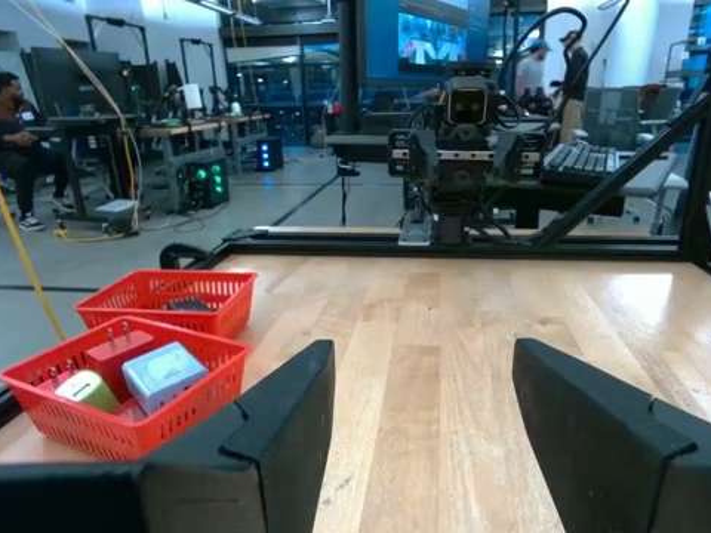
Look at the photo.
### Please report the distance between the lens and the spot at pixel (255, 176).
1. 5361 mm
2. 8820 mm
1

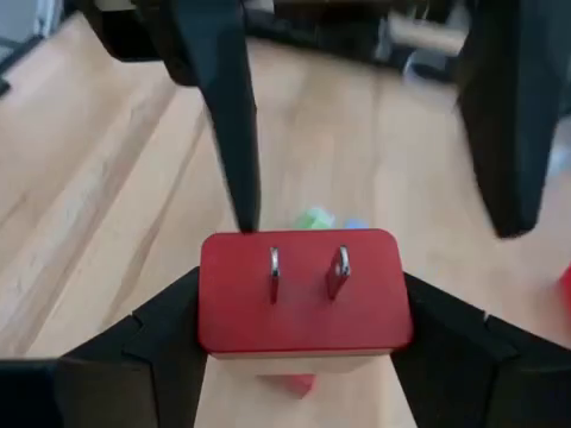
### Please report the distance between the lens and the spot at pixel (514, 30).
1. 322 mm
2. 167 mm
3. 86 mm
3

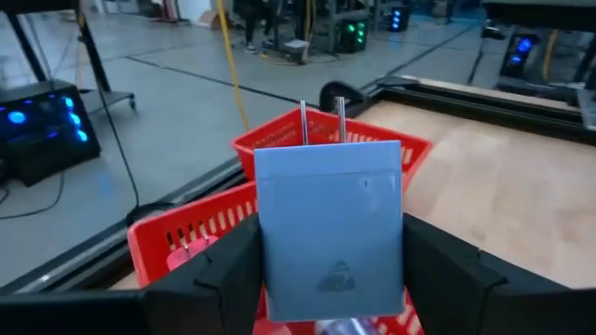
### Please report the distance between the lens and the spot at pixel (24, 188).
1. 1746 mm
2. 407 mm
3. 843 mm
1

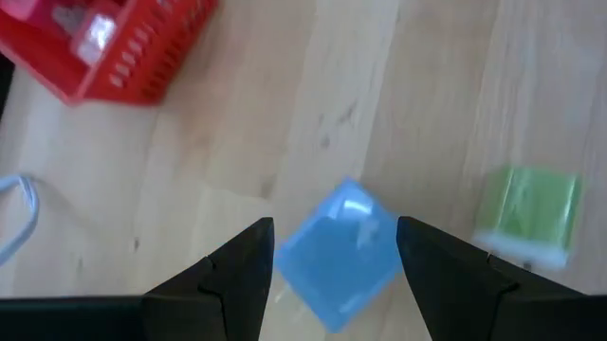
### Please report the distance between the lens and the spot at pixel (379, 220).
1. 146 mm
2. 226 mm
1

